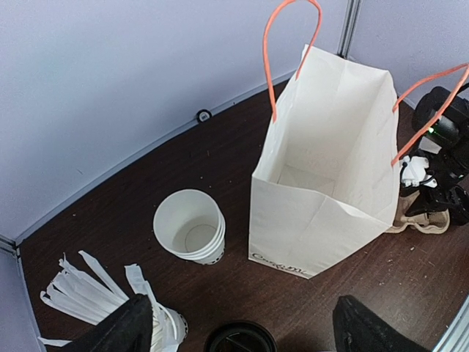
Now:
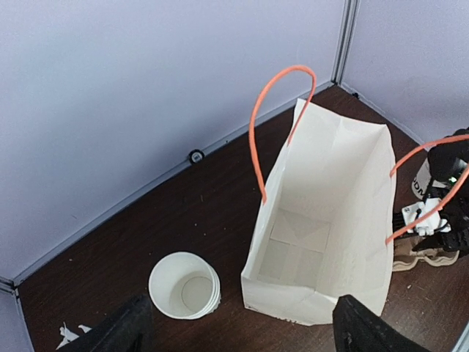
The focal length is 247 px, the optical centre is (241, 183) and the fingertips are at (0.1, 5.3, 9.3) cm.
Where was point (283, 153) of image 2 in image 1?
[291, 87]
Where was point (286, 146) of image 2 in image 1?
[294, 80]
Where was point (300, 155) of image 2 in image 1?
[306, 101]
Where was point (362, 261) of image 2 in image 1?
[368, 191]
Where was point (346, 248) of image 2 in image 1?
[352, 190]
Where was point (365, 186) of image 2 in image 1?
[369, 129]
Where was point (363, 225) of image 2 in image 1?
[368, 161]
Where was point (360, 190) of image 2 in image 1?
[365, 134]
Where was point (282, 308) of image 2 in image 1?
[288, 246]
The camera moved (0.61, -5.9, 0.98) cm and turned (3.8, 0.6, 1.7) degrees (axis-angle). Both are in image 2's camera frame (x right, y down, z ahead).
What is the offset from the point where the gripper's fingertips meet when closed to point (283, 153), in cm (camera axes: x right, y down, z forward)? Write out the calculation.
Same point in image 1: (291, 87)
Lens distortion: too large to triangulate
Depth: about 23.5 cm
Right of the camera: about 4.2 cm
Down from the camera: about -2.9 cm
Offset = (right, down, depth) - fingertips = (4.2, -2.9, 23.5) - (0.1, 5.3, 9.3) = (4.1, -8.2, 14.2) cm
Between the fingers? no
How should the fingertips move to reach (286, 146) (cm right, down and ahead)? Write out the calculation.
Same point in image 1: (294, 80)
Lens distortion: too large to triangulate
Depth: about 24.0 cm
Right of the camera: about 4.5 cm
Down from the camera: about -3.7 cm
Offset = (right, down, depth) - fingertips = (4.5, -3.7, 24.0) - (0.1, 5.3, 9.3) = (4.4, -9.0, 14.7) cm
Between the fingers? no
